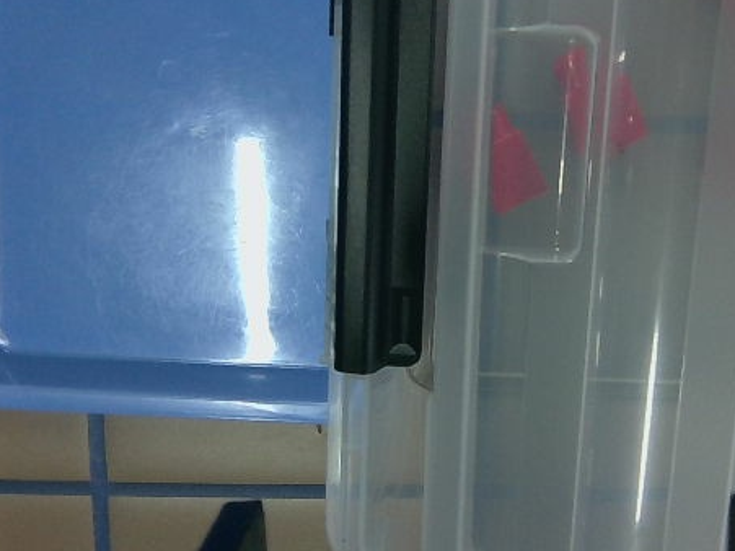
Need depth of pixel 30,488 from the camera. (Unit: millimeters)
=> Approx. 505 millimetres
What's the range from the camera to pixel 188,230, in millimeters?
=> Approx. 458 millimetres
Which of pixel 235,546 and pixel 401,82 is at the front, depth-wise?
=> Pixel 235,546
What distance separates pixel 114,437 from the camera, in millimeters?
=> Approx. 493 millimetres
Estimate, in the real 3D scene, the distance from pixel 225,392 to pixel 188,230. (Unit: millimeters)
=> Approx. 99 millimetres
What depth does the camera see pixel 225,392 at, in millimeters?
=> Approx. 464 millimetres
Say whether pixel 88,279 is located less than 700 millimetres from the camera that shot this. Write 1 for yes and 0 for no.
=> 1
